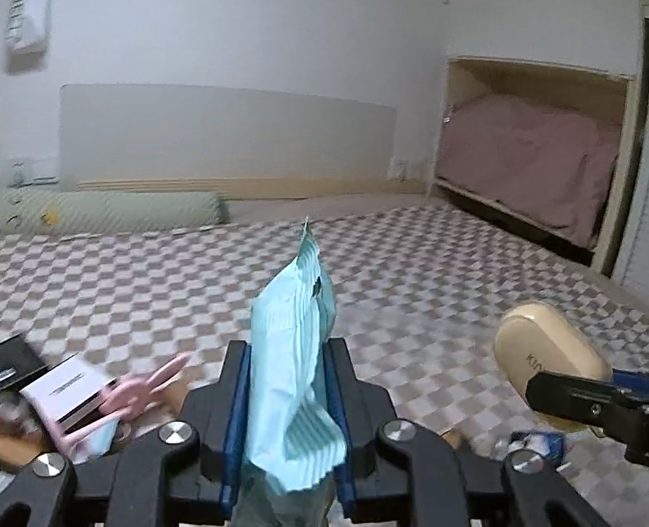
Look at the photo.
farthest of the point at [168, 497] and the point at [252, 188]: The point at [252, 188].
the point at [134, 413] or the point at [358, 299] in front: The point at [134, 413].
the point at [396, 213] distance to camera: 1.43 m.
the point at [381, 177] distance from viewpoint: 1.57 m.
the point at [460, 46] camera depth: 1.41 m.
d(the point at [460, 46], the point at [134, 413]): 1.59 m.
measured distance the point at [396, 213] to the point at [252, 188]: 0.50 m.
